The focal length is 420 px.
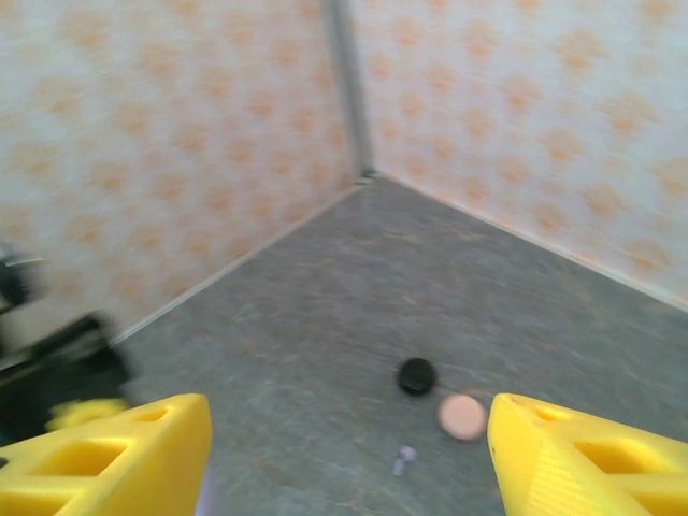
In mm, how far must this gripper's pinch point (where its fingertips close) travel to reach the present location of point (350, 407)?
453

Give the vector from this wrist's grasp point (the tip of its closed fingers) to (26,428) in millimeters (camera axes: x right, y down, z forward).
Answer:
(-137, 39, 84)

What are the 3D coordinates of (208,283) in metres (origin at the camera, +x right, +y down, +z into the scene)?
(-0.250, 0.051, 0.749)

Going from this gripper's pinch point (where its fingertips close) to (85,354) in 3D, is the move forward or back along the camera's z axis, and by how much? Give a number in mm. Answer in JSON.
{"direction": "forward", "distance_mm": 104}

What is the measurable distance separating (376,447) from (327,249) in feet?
1.202

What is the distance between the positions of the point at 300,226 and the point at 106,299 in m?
0.366

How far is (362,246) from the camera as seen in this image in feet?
2.444

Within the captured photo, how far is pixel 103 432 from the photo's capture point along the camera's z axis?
0.071m

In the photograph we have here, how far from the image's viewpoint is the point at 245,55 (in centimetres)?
70.1

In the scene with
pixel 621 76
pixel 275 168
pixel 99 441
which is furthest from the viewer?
pixel 275 168

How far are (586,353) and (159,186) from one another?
68.1cm

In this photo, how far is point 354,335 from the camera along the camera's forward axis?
602 mm

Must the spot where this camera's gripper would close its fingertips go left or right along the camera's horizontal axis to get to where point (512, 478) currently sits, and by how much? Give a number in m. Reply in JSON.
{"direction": "right", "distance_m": 0.032}

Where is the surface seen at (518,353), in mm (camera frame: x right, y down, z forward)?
(217, 126, 533)

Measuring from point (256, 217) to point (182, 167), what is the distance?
0.185 m

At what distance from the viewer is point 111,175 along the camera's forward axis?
648 mm

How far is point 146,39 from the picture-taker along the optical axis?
0.600 metres

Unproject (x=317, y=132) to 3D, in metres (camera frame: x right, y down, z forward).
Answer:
(-0.063, -0.249, 0.860)

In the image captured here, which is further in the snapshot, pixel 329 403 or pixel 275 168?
pixel 275 168

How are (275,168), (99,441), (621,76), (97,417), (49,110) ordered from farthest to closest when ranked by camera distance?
(275,168)
(49,110)
(621,76)
(97,417)
(99,441)

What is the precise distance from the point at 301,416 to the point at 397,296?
0.226 m

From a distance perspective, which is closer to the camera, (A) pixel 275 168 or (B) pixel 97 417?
(B) pixel 97 417

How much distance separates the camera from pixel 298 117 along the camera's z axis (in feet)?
2.682

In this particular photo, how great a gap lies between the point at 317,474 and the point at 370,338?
19.1cm

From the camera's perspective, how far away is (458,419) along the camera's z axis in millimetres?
464

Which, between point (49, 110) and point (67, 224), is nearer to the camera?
point (49, 110)

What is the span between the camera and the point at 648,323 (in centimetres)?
53.0
